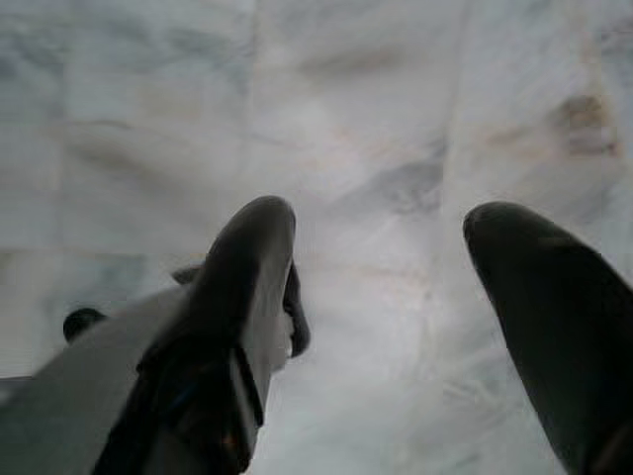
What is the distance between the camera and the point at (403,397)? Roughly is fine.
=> 65cm
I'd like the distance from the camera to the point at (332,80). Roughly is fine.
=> 61cm
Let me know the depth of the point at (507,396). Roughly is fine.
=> 65cm
